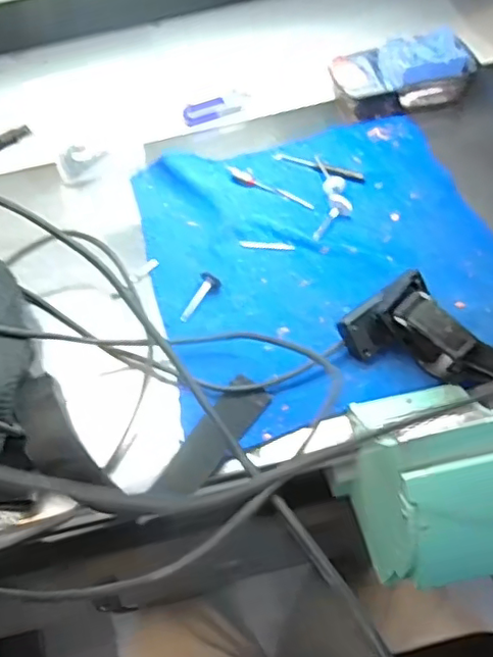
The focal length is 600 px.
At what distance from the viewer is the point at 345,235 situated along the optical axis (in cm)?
50.2

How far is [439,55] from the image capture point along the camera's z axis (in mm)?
601

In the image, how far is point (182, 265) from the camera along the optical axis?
492 mm

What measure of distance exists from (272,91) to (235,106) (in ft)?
0.141

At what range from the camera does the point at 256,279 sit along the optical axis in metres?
0.482

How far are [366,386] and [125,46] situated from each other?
1.802 ft

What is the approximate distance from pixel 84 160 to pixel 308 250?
0.781 ft

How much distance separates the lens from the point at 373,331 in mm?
427

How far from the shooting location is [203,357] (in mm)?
445

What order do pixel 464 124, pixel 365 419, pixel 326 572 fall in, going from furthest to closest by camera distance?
pixel 464 124 > pixel 365 419 > pixel 326 572

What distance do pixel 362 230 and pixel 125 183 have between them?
225 millimetres

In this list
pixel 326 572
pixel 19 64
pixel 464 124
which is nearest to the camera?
pixel 326 572

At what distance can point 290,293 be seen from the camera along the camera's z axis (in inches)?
18.64

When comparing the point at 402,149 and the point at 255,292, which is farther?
the point at 402,149

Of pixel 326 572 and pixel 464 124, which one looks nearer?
pixel 326 572

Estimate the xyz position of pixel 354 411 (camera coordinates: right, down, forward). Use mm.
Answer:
(69, 56, 397)

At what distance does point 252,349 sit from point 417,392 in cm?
12.0

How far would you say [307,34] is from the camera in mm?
753

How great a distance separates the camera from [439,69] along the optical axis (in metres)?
0.584

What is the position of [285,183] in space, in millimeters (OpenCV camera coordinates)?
(31, -126, 543)

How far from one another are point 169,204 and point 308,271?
141 mm

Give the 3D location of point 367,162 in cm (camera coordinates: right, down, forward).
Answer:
(10.4, -14.4, 55.4)

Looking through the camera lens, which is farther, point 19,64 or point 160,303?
point 19,64
